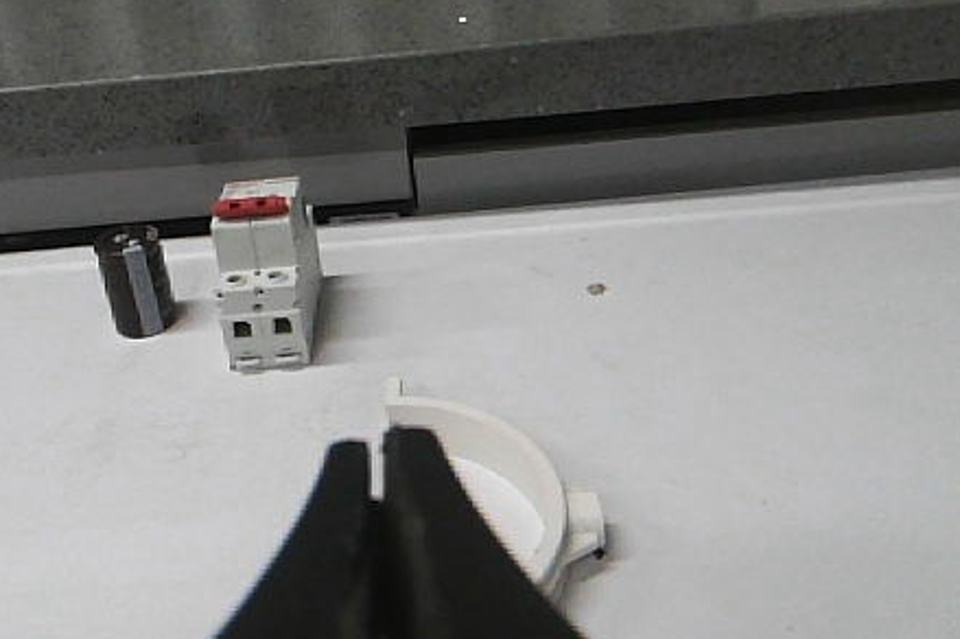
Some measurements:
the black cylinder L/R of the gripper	left
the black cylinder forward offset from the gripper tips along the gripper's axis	36.0 cm
